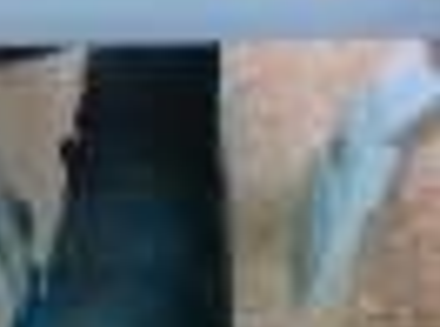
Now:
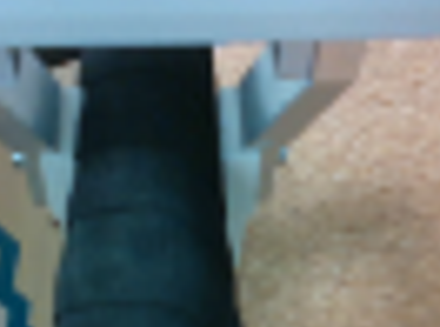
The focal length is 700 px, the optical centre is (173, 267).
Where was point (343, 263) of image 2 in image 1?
out of view
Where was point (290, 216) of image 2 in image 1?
out of view
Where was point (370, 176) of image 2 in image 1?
out of view
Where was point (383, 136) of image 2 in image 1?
out of view
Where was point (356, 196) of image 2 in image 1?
out of view
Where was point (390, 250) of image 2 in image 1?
out of view
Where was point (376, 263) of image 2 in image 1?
out of view
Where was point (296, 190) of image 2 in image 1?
out of view
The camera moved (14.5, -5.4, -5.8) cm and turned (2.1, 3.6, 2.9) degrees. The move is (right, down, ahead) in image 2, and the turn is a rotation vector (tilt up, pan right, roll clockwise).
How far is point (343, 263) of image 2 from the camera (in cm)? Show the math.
Same point in image 1: out of view, so can't triangulate
Estimated depth ≈ 27.3 cm
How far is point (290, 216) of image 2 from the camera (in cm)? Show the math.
Same point in image 1: out of view, so can't triangulate
Estimated depth ≈ 29.7 cm
